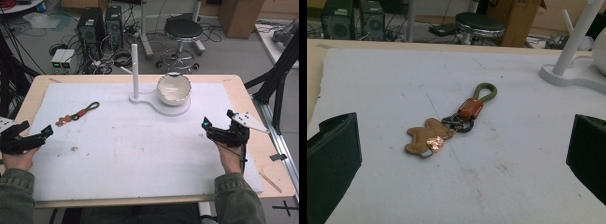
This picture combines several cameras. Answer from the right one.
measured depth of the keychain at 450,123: 0.244 m
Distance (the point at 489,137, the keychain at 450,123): 0.046 m
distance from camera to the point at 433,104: 0.269 m
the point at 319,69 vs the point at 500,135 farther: The point at 319,69
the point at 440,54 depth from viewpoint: 0.392 m
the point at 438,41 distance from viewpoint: 2.116 m
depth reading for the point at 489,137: 0.246 m
